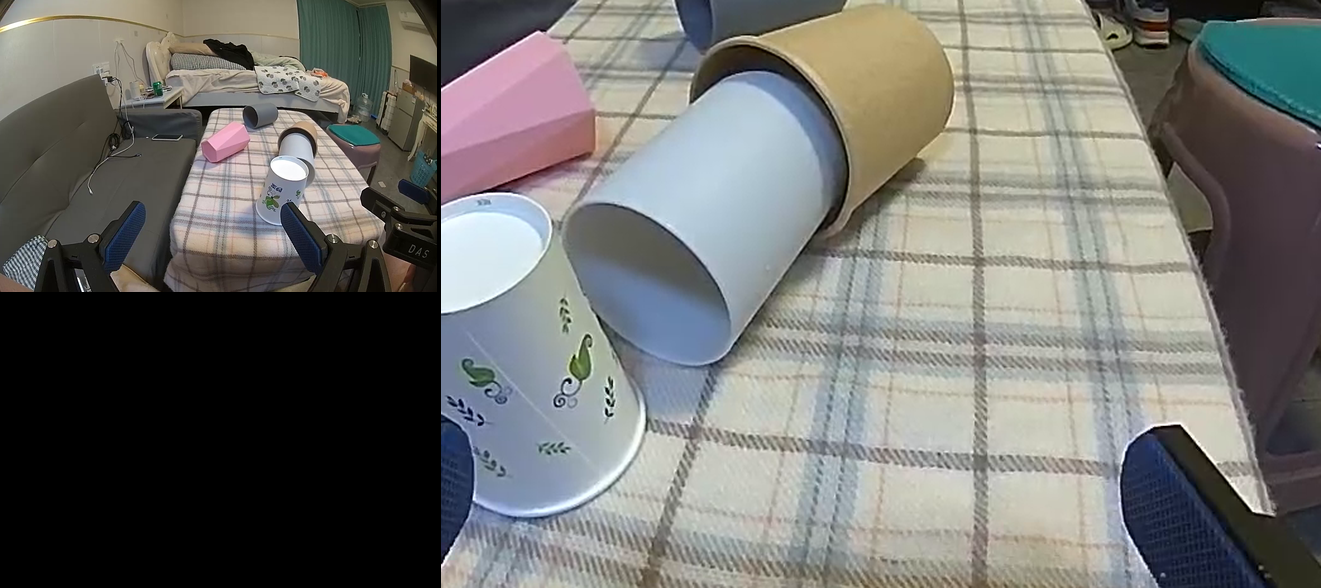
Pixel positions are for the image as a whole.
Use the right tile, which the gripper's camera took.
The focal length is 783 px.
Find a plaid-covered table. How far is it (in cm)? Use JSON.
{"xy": [866, 488], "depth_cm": 22.4}
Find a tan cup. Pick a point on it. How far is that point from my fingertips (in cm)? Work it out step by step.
Where the fingertips would meet: pixel (805, 413), depth ≈ 12.9 cm
Tan cup: pixel (866, 95), depth ≈ 29.7 cm
Forward = object depth - fingertip depth = 29.7 - 12.9 = 16.8 cm
Right of the fingertips ≈ 2.5 cm
Down from the fingertips ≈ -7.6 cm
Straight-line distance = √(forward² + right² + down²) = √(16.8² + 2.5² + (-7.6)²) = 18.6 cm
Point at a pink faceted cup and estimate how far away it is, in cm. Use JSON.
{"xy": [493, 127], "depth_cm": 34.9}
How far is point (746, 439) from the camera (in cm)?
24.4
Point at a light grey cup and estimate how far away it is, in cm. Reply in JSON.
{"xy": [714, 222], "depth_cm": 24.3}
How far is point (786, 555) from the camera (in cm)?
20.7
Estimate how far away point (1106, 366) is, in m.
0.25
